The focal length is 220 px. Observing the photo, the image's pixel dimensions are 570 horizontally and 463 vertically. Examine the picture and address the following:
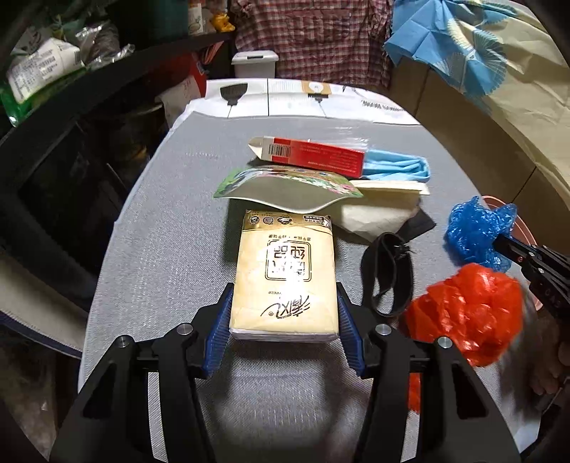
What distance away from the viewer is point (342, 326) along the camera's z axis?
92mm

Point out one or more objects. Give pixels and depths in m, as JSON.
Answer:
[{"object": "cream tissue pack", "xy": [285, 270], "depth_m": 0.107}, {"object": "black strap", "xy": [388, 277], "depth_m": 0.146}, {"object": "red box", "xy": [313, 156], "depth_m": 0.202}, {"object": "light blue cloth", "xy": [395, 167], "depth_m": 0.205}, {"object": "green pouch", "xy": [285, 185], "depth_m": 0.126}]

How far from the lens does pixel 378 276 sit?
15.2 centimetres

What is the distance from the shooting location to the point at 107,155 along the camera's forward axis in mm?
317

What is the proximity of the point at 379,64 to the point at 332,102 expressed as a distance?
87.8 centimetres

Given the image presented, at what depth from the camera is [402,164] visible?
203mm

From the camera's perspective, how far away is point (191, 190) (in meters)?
0.20

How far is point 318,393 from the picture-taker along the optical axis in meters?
0.11

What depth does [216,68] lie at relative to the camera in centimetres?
77.2

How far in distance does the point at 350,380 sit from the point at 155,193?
0.23 meters

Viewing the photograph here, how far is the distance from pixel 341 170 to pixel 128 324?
0.733 feet

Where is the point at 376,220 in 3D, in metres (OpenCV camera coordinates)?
(0.073, -0.009, 0.167)

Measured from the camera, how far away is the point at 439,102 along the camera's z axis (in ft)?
1.86

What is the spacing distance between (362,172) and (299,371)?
193 mm

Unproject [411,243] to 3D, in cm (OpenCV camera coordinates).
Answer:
(11.8, 1.1, 18.1)

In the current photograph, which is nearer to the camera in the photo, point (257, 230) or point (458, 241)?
point (257, 230)

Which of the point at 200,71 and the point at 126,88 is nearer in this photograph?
the point at 126,88

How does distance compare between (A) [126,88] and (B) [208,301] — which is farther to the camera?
(A) [126,88]
